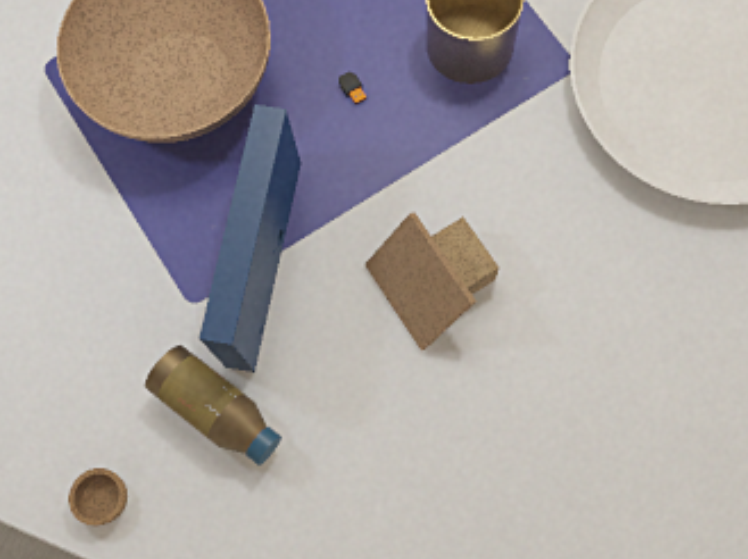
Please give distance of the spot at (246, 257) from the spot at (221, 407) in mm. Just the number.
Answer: 125
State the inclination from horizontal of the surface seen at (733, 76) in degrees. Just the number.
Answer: 0
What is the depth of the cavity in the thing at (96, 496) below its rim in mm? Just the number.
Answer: 15
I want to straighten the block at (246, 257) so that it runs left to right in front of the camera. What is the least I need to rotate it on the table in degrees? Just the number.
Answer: 80
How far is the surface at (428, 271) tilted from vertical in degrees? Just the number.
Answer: 40
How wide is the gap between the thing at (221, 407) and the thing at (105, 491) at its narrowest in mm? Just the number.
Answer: 68
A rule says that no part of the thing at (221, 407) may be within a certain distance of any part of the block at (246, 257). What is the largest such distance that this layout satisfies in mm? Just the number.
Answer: 8
